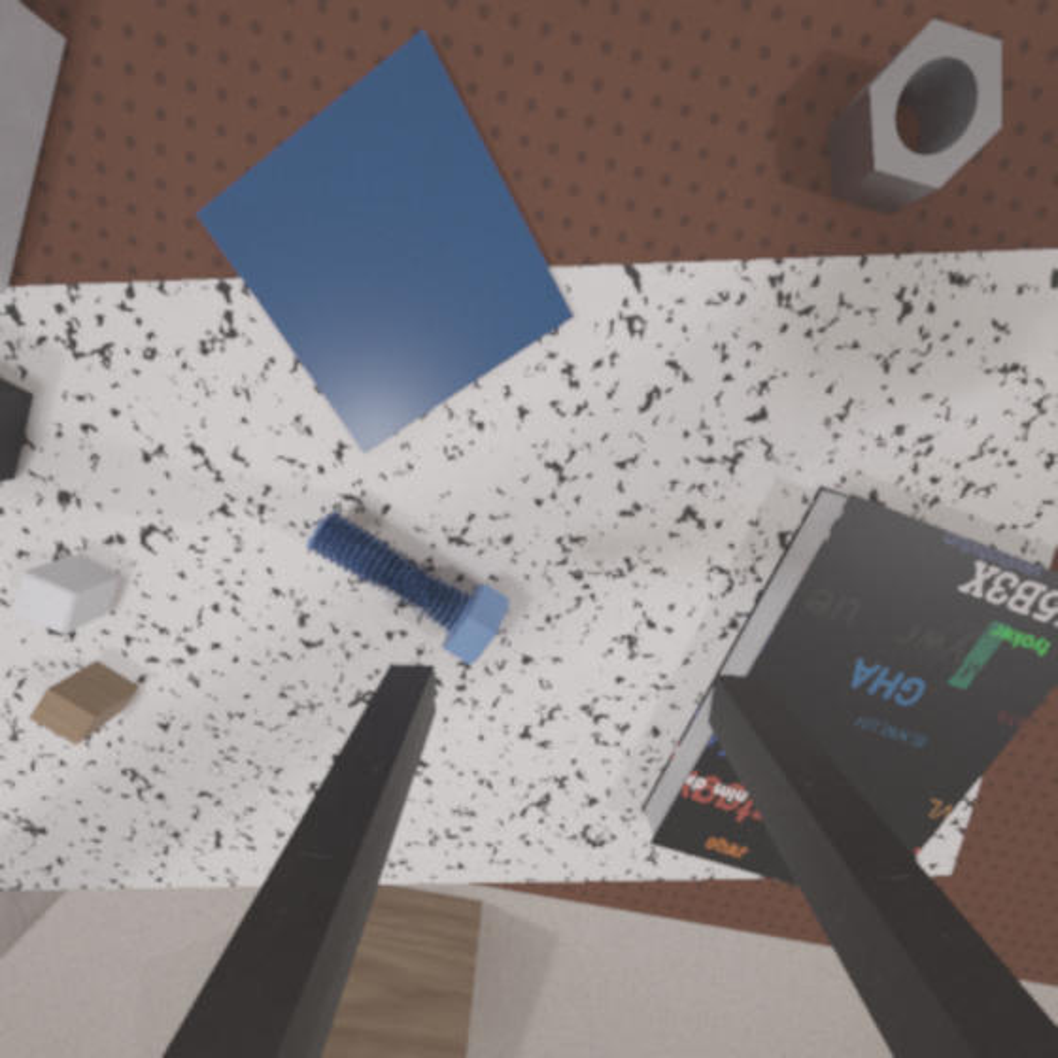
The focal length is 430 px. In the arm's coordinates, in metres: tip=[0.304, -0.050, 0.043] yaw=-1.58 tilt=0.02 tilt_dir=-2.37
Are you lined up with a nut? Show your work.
Nut: pixel (939, 106)
Spot straight below the gripper: (552, 549)
Error right in the picture ≈ 0.123 m
Error up in the picture ≈ 0.160 m
Picture right, in the arm's axes = (cos(yaw), sin(yaw)) = (cos(-1.58), sin(-1.58)) = (-0.009, -1.000)
Picture up, in the arm's axes = (-sin(yaw), cos(yaw)) = (1.000, -0.009)
Move = error right · picture right + error up · picture up = 0.123 · (-0.009, -1.000) + 0.160 · (1.000, -0.009) = (0.159, -0.124) m
New position = tip + move = (0.304, -0.050) + (0.159, -0.124) = (0.463, -0.174) m
Length of the move = √(0.159² + (-0.124)²) = 0.202 m
Lined up (within 0.02 m)? 0.202 ≥ 0.02, so no
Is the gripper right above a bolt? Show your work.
Bolt: pixel (412, 586)
Spot straight below the gripper: (552, 549)
Error right in the picture ≈ -0.058 m
Error up in the picture ≈ -0.011 m
Picture right, in the arm's axes = (cos(yaw), sin(yaw)) = (cos(-1.58), sin(-1.58)) = (-0.009, -1.000)
Picture up, in the arm's axes = (-sin(yaw), cos(yaw)) = (1.000, -0.009)
Move = error right · picture right + error up · picture up = -0.058 · (-0.009, -1.000) + (-0.011) · (1.000, -0.009) = (-0.010, 0.058) m
New position = tip + move = (0.304, -0.050) + (-0.010, 0.058) = (0.294, 0.008) m
Length of the move = √((-0.010)² + 0.058²) = 0.059 m
Lined up (within 0.02 m)? 0.059 ≥ 0.02, so no
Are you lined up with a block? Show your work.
Block: pixel (67, 594)
Spot straight below the gripper: (552, 549)
Error right in the picture ≈ -0.201 m
Error up in the picture ≈ -0.017 m
Picture right, in the arm's axes = (cos(yaw), sin(yaw)) = (cos(-1.58), sin(-1.58)) = (-0.009, -1.000)
Picture up, in the arm's axes = (-sin(yaw), cos(yaw)) = (1.000, -0.009)
Move = error right · picture right + error up · picture up = -0.201 · (-0.009, -1.000) + (-0.017) · (1.000, -0.009) = (-0.015, 0.201) m
New position = tip + move = (0.304, -0.050) + (-0.015, 0.201) = (0.289, 0.151) m
Length of the move = √((-0.015)² + 0.201²) = 0.202 m
Lined up (within 0.02 m)? 0.202 ≥ 0.02, so no
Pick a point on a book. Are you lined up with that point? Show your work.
Book: pixel (873, 675)
Spot straight below the gripper: (552, 549)
Error right in the picture ≈ 0.141 m
Error up in the picture ≈ -0.048 m
Picture right, in the arm's axes = (cos(yaw), sin(yaw)) = (cos(-1.58), sin(-1.58)) = (-0.009, -1.000)
Picture up, in the arm's axes = (-sin(yaw), cos(yaw)) = (1.000, -0.009)
Move = error right · picture right + error up · picture up = 0.141 · (-0.009, -1.000) + (-0.048) · (1.000, -0.009) = (-0.049, -0.141) m
New position = tip + move = (0.304, -0.050) + (-0.049, -0.141) = (0.255, -0.191) m
Length of the move = √((-0.049)² + (-0.141)²) = 0.149 m
Lined up (within 0.02 m)? 0.149 ≥ 0.02, so no
